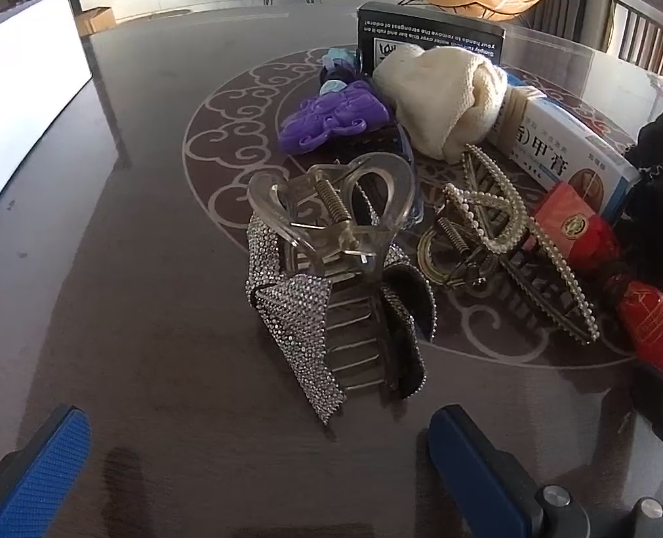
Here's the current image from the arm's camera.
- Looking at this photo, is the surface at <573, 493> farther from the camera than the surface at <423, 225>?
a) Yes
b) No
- b
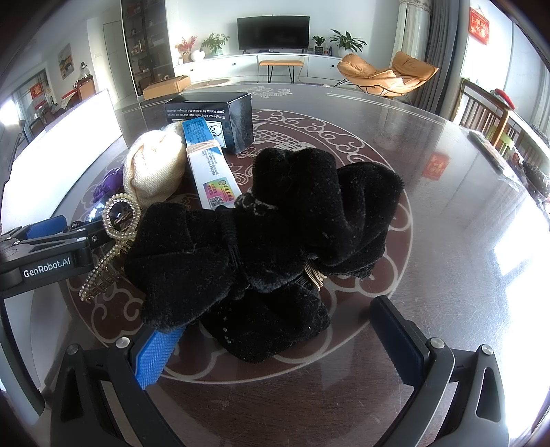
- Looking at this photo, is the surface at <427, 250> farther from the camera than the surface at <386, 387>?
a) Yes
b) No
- a
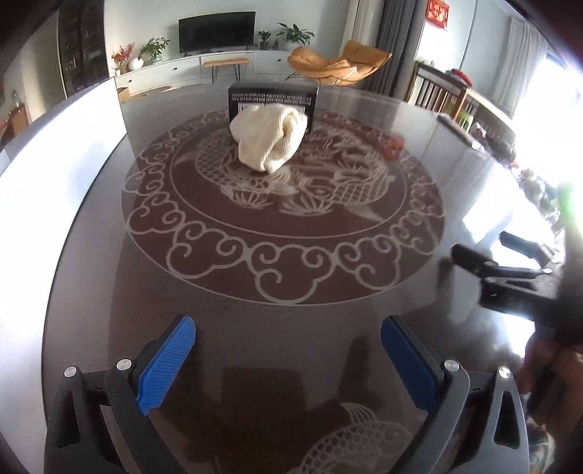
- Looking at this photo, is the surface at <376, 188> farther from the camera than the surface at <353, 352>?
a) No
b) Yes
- b
